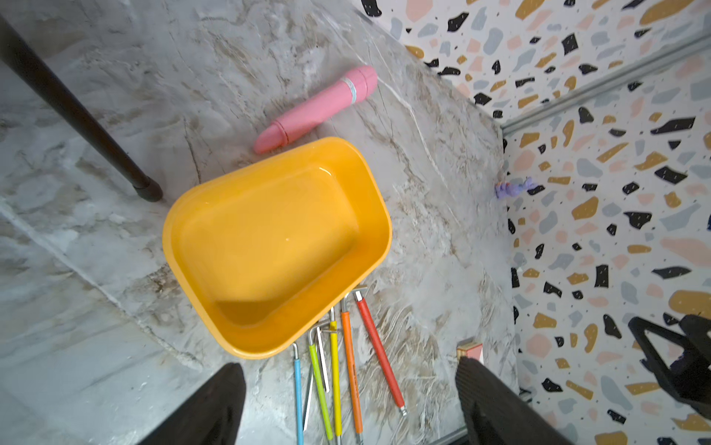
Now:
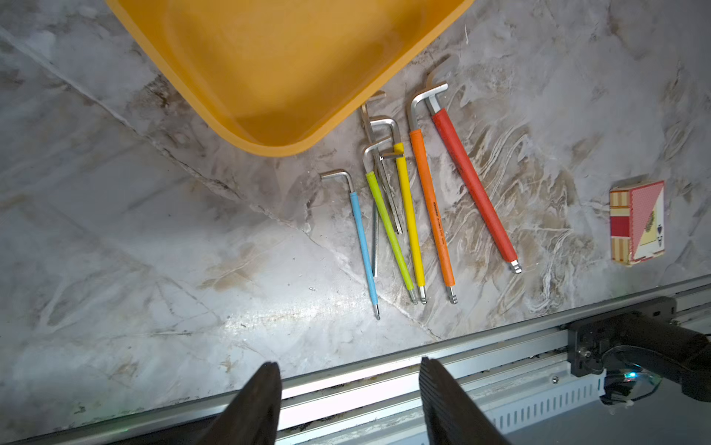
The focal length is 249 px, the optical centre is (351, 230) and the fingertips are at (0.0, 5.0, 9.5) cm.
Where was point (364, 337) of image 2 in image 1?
out of view
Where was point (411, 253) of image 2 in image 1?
[334, 405]
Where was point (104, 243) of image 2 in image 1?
[49, 423]
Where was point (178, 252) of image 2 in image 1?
[129, 425]
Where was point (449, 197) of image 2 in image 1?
[362, 358]
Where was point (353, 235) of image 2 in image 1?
[292, 394]
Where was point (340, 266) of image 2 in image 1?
[277, 423]
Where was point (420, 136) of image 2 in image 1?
[347, 315]
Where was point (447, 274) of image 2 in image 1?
[358, 422]
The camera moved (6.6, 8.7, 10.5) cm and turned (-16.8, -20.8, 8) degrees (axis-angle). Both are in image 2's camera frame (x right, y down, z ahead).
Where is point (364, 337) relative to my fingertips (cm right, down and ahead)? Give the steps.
In image 1: out of view, so can't triangulate
Estimated depth ≈ 26.3 cm
Right of the camera ≈ 1.3 cm
Down from the camera ≈ 10.6 cm
Offset = (right, down, depth) - fingertips = (1.3, 10.6, 26.3) - (0.0, 5.0, 9.5) = (1.3, 5.6, 16.8) cm
Between the fingers? no
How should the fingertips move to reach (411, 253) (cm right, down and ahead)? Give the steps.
In image 1: (334, 405)
Lens distortion: small, but non-square pixels can throw off triangulation
Estimated depth ≈ 26.4 cm
Right of the camera = (x - centre x) × depth / focal length = (411 - 351) × 26.4 / 249 = 6.4 cm
Down from the camera = (y - centre y) × depth / focal length = (253 - 230) × 26.4 / 249 = 2.4 cm
Offset = (right, down, depth) - fingertips = (6.4, 2.4, 26.4) - (0.0, 5.0, 9.5) = (6.4, -2.6, 16.9) cm
Between the fingers? no
